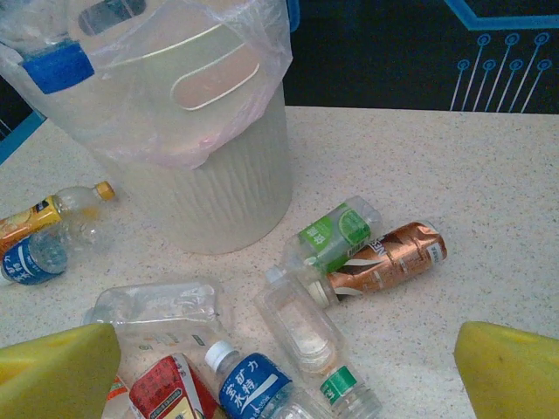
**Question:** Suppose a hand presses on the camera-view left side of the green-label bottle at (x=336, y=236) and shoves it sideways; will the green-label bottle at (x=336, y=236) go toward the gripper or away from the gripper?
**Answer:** Away from the gripper.

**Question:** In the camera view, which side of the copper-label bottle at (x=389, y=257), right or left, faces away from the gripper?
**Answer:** Right.

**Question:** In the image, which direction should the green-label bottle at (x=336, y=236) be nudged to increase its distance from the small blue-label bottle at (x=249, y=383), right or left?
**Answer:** Right.

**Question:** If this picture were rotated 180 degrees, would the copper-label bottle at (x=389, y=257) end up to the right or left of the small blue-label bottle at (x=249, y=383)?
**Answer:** Left.

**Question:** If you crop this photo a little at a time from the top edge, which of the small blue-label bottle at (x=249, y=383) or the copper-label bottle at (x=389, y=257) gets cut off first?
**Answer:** The copper-label bottle.

